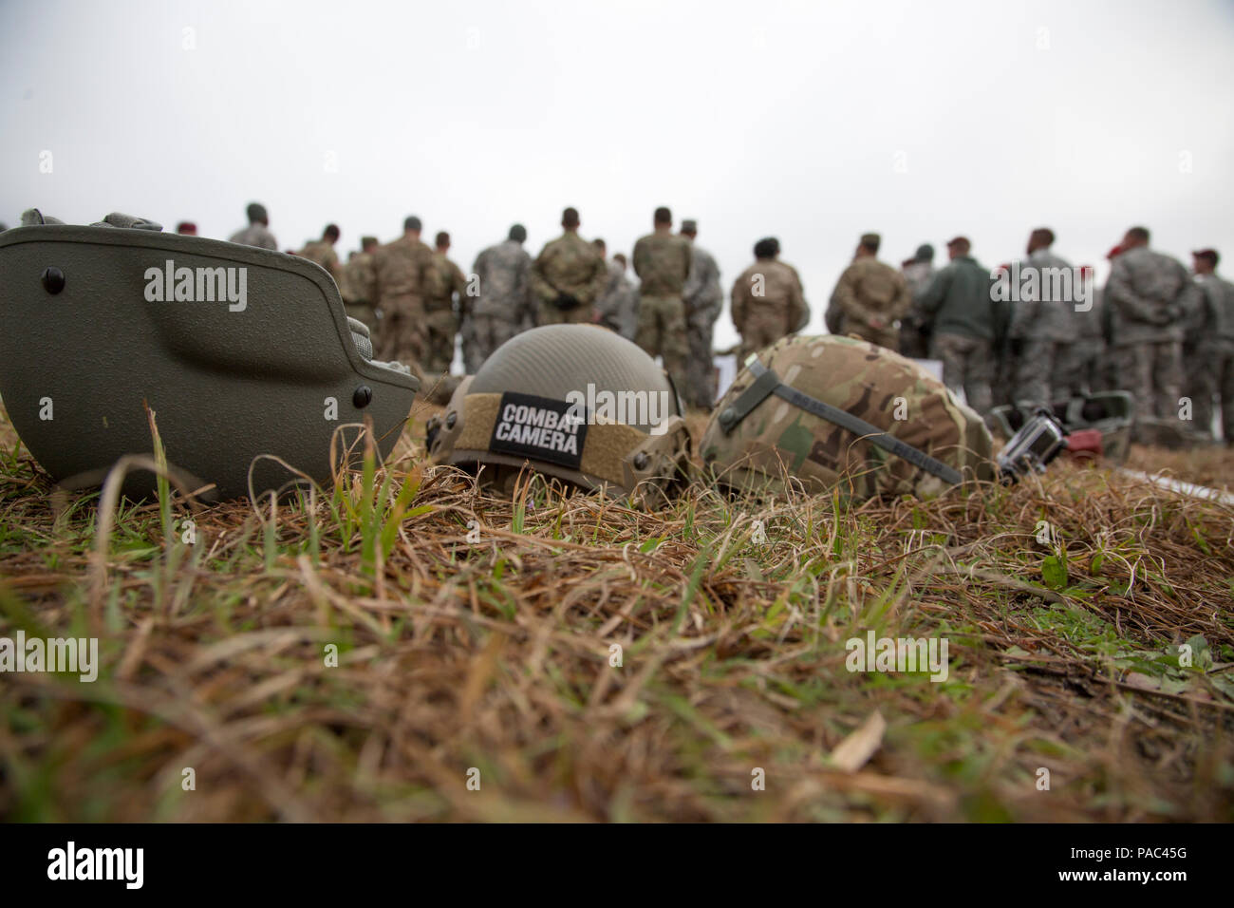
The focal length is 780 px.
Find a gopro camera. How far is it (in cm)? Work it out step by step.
Position in the image: (1032, 447)
Endpoints: (1002, 481), (1056, 420)
Span in the image = sqrt((1056 - 1002)**2 + (481 - 420)**2) = 81 px
Physical span ~ 8.3 cm
Depth = focal length * physical span / span in the image = 780 * 8.3 / 81 = 79.9 cm
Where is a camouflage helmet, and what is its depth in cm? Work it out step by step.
Position in the image: (843, 424)
Endpoints: (715, 414), (988, 436)
Span in the image = sqrt((988 - 715)**2 + (436 - 414)**2) = 274 px
Physical span ~ 22.7 cm
Depth = focal length * physical span / span in the image = 780 * 22.7 / 274 = 64.6 cm
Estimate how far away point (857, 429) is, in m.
0.630
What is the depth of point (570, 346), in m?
0.645
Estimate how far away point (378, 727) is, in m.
0.265
